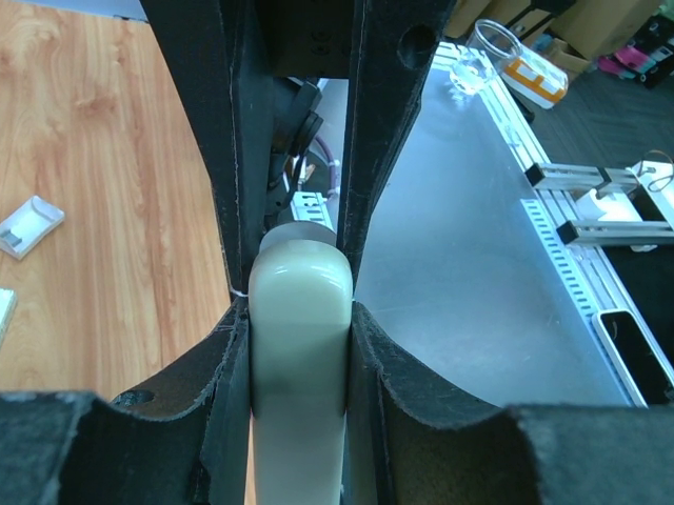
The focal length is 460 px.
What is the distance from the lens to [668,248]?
823 millimetres

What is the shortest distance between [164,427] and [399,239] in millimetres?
529

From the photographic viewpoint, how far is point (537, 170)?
28.89 inches

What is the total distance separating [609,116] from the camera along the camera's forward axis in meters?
3.063

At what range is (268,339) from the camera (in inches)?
4.68

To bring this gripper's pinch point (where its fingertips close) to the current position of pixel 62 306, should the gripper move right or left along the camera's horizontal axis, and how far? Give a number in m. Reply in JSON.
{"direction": "left", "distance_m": 0.218}

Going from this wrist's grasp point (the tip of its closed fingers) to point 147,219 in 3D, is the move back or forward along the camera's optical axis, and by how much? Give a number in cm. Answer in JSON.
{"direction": "forward", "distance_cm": 28.9}

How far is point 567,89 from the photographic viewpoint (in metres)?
3.023

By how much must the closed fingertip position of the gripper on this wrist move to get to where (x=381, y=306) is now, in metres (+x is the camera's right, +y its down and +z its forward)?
(0.059, 0.040, 0.348)

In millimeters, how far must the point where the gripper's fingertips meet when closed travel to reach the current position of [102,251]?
325

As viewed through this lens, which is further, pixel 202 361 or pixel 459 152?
pixel 459 152

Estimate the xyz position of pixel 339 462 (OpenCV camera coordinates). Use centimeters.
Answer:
(0.1, 6.3, 13.7)

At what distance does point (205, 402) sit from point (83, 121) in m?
0.493

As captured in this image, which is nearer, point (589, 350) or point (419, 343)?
point (419, 343)

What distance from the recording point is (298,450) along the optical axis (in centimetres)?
13.2

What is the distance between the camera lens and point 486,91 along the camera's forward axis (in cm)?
83.9

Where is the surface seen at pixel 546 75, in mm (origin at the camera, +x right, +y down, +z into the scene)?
(1203, -1026, 2708)

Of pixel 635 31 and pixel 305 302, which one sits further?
pixel 635 31

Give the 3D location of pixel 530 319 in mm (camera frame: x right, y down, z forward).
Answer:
(241, 84, 584)

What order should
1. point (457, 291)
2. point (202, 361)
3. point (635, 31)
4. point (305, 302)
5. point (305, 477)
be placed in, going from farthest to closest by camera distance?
point (635, 31)
point (457, 291)
point (305, 477)
point (305, 302)
point (202, 361)

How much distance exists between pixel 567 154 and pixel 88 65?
261.0 centimetres

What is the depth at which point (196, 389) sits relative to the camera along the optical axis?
0.252ft

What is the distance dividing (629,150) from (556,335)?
286.6cm

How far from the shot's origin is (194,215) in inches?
18.20

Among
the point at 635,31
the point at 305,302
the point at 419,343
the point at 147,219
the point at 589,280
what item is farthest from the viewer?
the point at 635,31

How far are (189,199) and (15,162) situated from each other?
0.164 m

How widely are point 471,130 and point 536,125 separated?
2121 mm
